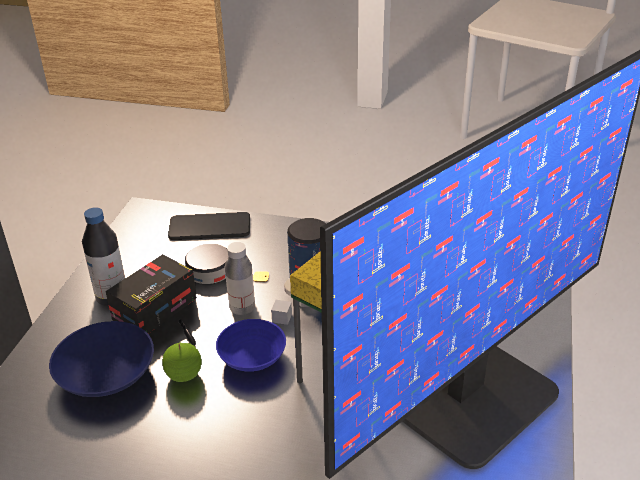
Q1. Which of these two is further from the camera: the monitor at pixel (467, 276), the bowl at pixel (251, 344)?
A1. The bowl, by depth.

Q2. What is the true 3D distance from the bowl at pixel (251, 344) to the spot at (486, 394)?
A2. About 0.38 m apart.

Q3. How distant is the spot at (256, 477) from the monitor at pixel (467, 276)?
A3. Approximately 0.40 m.

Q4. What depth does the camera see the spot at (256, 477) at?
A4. I'd say 1.09 m.

